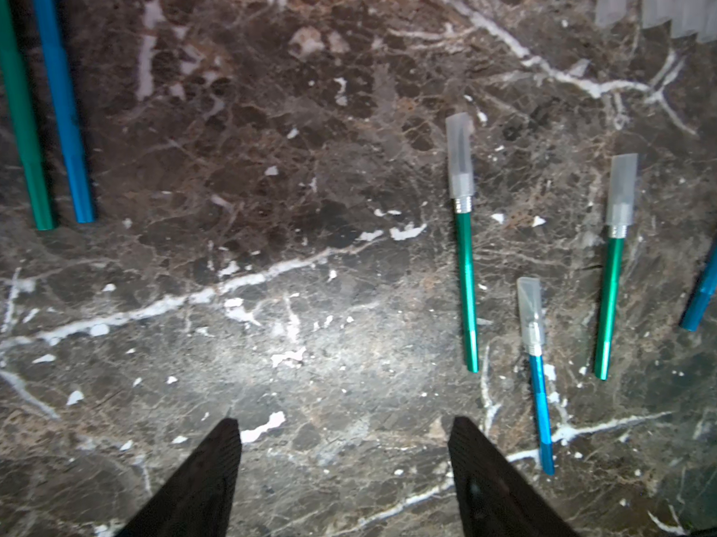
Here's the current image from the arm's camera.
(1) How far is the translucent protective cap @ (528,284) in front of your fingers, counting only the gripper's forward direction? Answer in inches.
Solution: 4.0 in
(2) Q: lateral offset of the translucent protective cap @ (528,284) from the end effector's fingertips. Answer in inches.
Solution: Right: 4.5 in
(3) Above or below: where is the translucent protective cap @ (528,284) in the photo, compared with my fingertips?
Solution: Above
